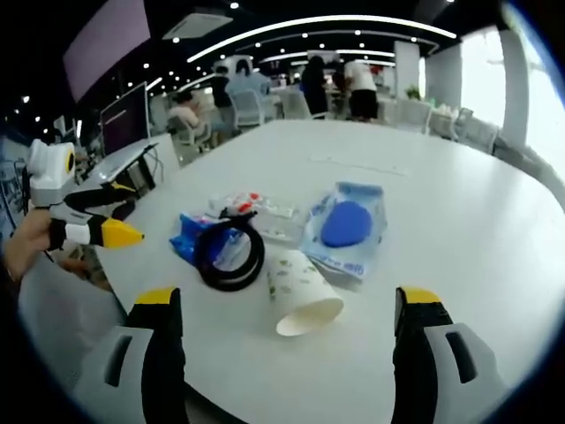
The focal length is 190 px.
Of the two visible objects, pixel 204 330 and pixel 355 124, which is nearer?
pixel 204 330

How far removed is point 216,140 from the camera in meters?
2.779

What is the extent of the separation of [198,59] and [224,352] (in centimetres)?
556.9

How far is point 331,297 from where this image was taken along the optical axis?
0.150m

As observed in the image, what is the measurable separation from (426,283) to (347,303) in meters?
0.122

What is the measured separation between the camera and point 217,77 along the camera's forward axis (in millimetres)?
2664

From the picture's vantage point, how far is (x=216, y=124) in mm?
2627

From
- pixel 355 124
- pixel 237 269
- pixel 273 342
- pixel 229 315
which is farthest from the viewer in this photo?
pixel 355 124

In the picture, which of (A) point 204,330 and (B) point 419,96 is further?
(B) point 419,96

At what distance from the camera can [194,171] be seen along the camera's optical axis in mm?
582

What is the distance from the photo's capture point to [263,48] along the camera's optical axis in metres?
3.646

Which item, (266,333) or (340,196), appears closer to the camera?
(266,333)

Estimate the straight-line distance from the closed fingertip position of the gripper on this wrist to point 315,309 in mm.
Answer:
67

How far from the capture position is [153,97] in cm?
311.5

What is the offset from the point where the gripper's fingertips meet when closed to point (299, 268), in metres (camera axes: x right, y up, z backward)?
(0.002, -0.005, -0.057)

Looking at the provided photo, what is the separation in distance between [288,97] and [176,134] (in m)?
1.945

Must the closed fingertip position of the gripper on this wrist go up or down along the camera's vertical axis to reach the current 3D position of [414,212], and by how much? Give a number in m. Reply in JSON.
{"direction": "up", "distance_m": 0.048}

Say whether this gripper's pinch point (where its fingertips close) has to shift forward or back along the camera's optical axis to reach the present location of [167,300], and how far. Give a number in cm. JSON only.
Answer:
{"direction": "back", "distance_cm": 5.3}

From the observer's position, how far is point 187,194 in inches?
17.95

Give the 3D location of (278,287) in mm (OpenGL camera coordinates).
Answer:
(-8, -77, -171)

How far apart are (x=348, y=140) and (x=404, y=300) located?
693mm

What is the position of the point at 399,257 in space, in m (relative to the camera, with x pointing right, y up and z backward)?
(0.168, -0.073, -0.235)

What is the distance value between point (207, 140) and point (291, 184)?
2.766m

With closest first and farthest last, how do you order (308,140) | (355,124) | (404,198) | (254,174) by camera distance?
1. (404,198)
2. (254,174)
3. (308,140)
4. (355,124)

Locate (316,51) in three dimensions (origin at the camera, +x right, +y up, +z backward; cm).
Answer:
(49.4, 256.8, -223.7)

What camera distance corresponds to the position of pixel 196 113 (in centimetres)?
216.2

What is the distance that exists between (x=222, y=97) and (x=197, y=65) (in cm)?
212.0
